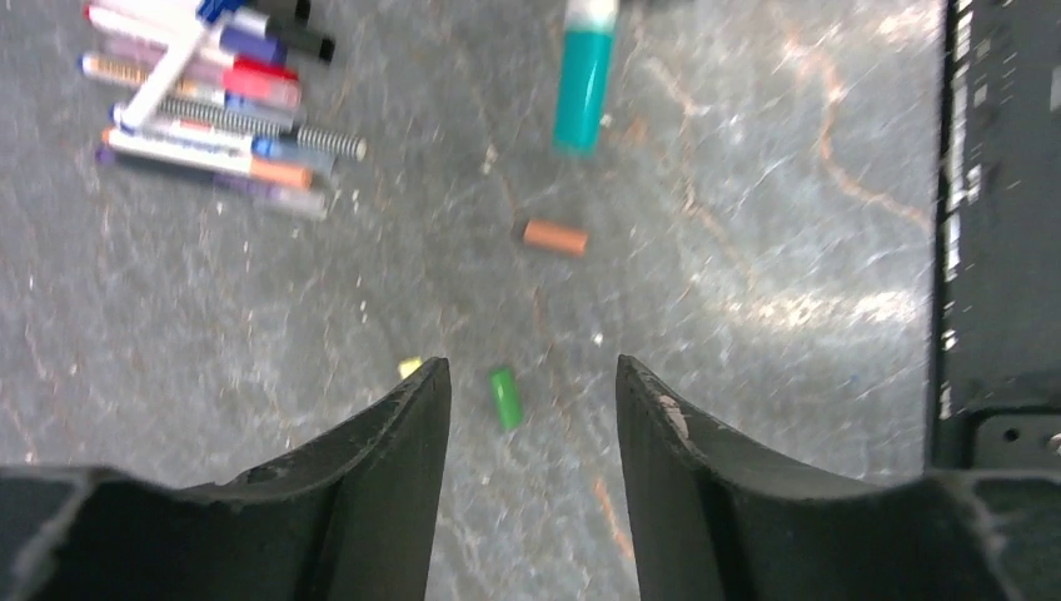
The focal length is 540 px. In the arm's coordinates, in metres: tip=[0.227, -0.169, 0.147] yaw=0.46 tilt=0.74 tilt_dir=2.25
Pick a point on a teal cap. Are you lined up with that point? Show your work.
Teal cap: pixel (587, 44)
Spot straight below the gripper: (586, 294)
Error right in the picture ≈ 0.015 m
Error up in the picture ≈ 0.083 m
Picture right, in the arm's axes = (cos(yaw), sin(yaw)) = (cos(0.46), sin(0.46)) = (0.896, 0.444)
Picture up, in the arm's axes = (-sin(yaw), cos(yaw)) = (-0.444, 0.896)
Move = error right * picture right + error up * picture up = 0.015 * (0.896, 0.444) + 0.083 * (-0.444, 0.896) = (-0.023, 0.081) m
New position = tip + move = (0.227, -0.169) + (-0.023, 0.081) = (0.204, -0.088) m
Length of the move = sqrt((-0.023)^2 + 0.081^2) = 0.084 m
Lined up (within 0.02 m)? 0.084 >= 0.02, so no
